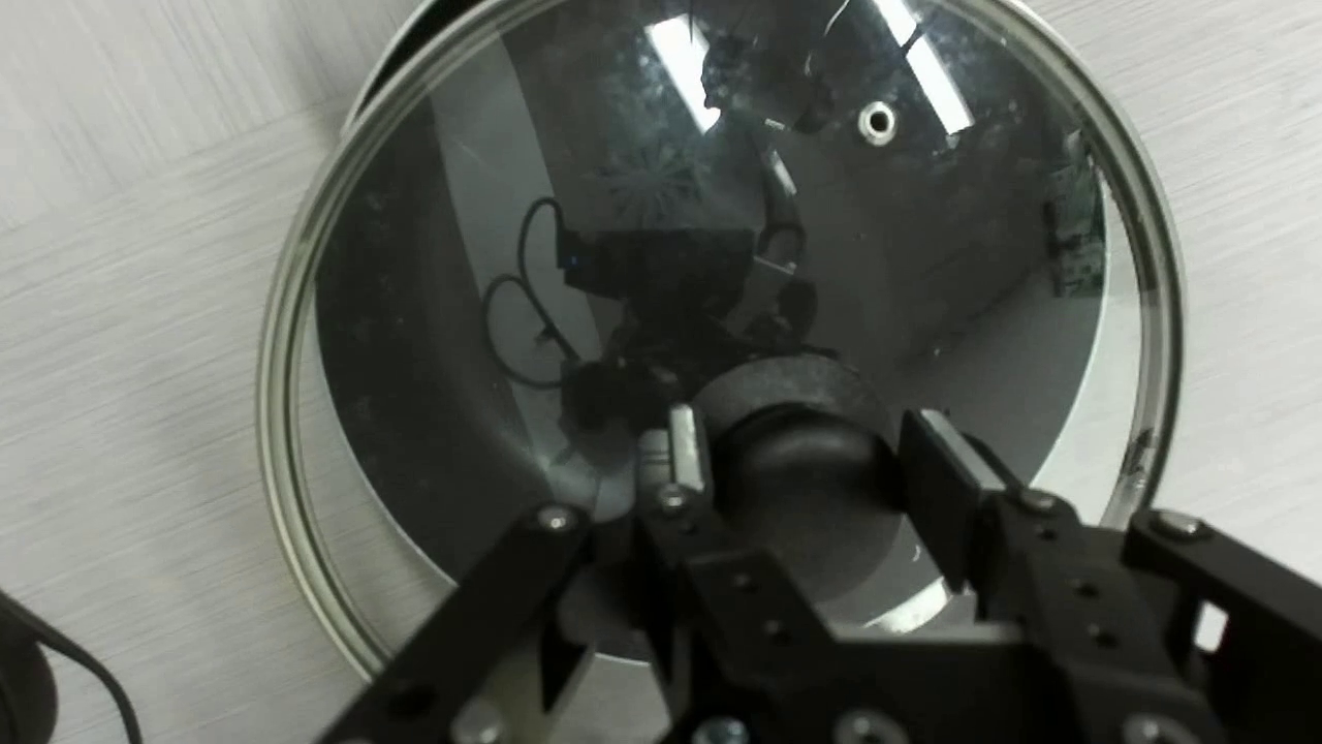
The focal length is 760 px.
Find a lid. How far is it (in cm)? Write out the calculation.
Location: (667, 203)
Edges: (263, 365), (1158, 187)
Size in pixels = √((1158 - 263)² + (365 - 187)²) = 913 px
Actual size ≈ 24.4 cm
Depth = focal length × actual size / size in pixels = 760 × 24.4 / 913 = 20.3 cm
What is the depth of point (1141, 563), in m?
0.118
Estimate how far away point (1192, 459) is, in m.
0.386
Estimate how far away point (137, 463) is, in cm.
32.5
